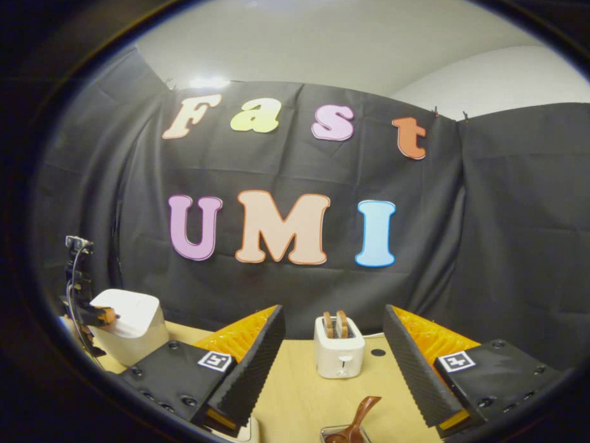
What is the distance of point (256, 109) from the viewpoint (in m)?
0.851

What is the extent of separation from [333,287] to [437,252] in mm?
509

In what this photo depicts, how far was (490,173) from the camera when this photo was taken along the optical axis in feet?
1.984

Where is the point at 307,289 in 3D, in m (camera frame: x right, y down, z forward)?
(0.040, 0.309, 0.787)

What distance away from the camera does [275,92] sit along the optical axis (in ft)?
2.846

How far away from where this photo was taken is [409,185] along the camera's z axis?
2.684ft

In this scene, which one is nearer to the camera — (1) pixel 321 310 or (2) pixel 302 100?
(1) pixel 321 310

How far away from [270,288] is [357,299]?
358mm

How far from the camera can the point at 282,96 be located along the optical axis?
0.865 meters

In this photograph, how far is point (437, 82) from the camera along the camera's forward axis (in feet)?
4.198

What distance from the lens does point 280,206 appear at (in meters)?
0.814

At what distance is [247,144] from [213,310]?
0.821 meters

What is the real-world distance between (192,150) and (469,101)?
198.0cm

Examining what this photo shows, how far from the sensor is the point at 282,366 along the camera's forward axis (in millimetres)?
498

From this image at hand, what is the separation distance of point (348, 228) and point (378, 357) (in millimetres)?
584

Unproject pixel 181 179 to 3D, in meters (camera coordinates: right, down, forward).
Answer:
(-0.526, -0.210, 0.811)

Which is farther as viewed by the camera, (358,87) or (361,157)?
(358,87)

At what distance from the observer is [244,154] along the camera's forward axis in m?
0.825

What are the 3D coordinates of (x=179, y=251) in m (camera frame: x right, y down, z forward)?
(-0.518, 0.141, 0.792)

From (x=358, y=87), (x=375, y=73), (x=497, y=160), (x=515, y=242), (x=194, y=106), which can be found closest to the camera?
(x=515, y=242)

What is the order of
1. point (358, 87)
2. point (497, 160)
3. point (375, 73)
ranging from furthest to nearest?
point (358, 87)
point (375, 73)
point (497, 160)

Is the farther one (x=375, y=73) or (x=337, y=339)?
(x=375, y=73)

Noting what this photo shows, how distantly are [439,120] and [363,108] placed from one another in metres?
0.494
